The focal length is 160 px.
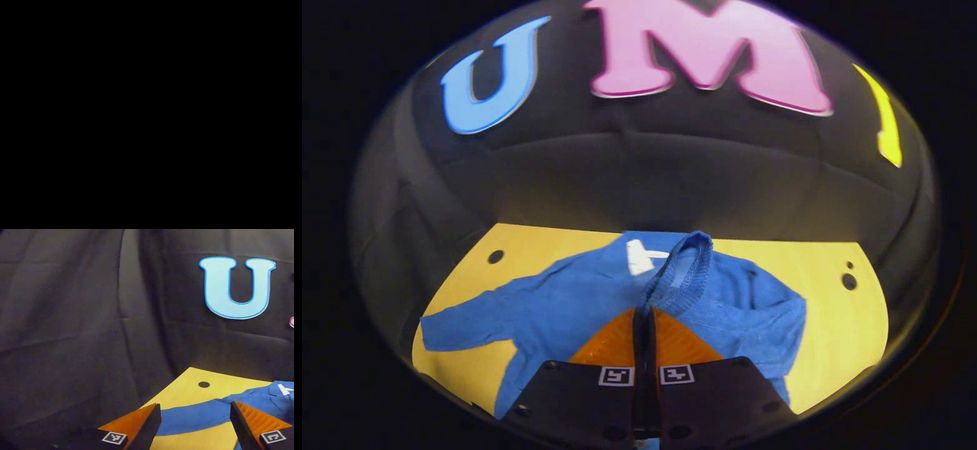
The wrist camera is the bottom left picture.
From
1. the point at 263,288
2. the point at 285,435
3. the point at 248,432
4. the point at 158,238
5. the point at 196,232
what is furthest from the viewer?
the point at 158,238

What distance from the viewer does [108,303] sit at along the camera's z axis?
2.673 feet

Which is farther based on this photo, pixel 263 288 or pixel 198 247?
pixel 198 247

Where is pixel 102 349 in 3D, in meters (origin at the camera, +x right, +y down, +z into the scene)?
(-0.250, 0.061, 0.837)

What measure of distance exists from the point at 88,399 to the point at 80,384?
0.111 m

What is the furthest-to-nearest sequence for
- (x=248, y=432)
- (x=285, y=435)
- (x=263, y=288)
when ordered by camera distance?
(x=263, y=288) → (x=248, y=432) → (x=285, y=435)

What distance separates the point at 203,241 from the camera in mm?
573

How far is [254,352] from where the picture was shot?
59.1 cm

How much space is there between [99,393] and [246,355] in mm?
830

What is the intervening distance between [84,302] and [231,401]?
844 millimetres

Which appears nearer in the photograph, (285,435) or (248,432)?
(285,435)

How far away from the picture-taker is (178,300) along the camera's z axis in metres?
0.738

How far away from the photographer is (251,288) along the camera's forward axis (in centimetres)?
51.1

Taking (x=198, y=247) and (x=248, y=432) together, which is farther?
(x=198, y=247)

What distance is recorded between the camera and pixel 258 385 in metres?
0.569

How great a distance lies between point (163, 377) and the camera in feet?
3.302

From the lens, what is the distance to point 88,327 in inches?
30.60

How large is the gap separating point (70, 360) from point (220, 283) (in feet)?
2.728

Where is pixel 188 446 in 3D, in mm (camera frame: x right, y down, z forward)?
(92, 359, 350)

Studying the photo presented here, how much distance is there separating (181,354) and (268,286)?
61.2cm

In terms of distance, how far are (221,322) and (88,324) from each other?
659mm

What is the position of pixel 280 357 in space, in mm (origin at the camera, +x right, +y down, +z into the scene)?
(593, 99, 507)

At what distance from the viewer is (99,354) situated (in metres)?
0.831
